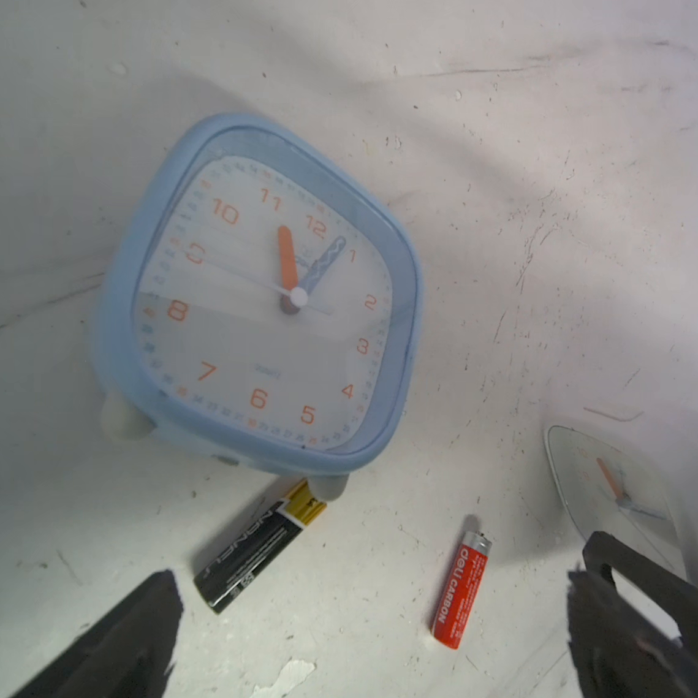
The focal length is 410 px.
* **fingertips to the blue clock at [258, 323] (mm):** 76
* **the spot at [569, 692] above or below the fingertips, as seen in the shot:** below
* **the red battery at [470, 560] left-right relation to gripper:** right
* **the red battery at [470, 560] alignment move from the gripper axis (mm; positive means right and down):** (45, 82)
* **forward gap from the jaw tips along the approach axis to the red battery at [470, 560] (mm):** 75
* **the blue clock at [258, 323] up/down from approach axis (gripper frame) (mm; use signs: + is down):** -42
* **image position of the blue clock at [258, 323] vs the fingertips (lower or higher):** higher
